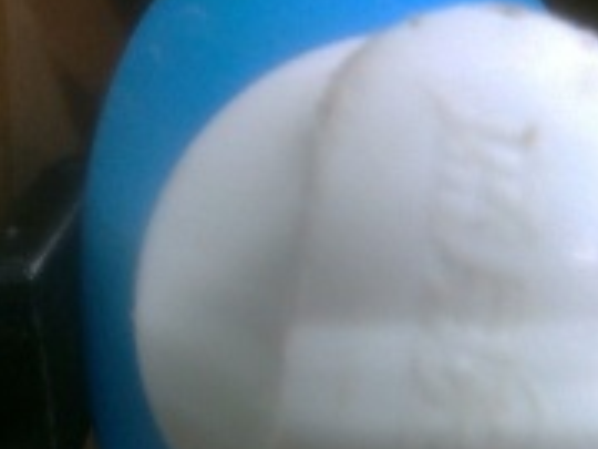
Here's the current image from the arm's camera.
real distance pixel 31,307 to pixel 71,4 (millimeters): 74
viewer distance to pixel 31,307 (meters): 0.065
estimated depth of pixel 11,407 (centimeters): 6.9
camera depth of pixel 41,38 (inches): 4.2
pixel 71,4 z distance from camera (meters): 0.122
